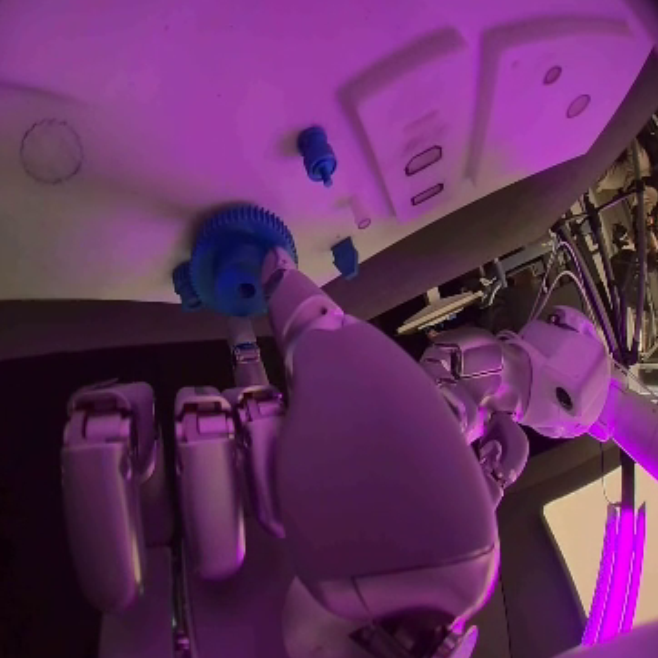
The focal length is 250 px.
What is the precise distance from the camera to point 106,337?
157 millimetres

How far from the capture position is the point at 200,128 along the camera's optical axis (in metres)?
0.07

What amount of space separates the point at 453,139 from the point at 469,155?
0.098 ft

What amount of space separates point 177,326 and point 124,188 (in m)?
0.17

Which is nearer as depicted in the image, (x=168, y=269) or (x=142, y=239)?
(x=142, y=239)

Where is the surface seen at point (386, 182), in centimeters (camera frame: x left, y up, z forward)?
(-3.4, 6.9, 13.4)

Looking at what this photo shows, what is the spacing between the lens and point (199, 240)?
111 millimetres

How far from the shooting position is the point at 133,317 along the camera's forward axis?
0.523ft

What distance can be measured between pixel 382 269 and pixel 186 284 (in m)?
0.24

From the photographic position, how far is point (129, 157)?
6.2cm

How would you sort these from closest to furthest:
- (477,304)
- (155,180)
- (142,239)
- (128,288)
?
(155,180) < (142,239) < (128,288) < (477,304)

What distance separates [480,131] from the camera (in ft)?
0.37

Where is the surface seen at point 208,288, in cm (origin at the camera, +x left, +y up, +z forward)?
(6.8, 2.0, 12.8)

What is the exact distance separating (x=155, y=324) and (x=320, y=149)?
19.1 cm

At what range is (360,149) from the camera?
113 millimetres

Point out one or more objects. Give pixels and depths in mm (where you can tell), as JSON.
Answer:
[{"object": "board", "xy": [204, 55]}, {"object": "toothed gear", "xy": [240, 259], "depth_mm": 116}]

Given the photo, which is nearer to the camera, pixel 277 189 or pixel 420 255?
pixel 277 189

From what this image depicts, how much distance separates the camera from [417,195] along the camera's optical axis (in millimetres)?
156
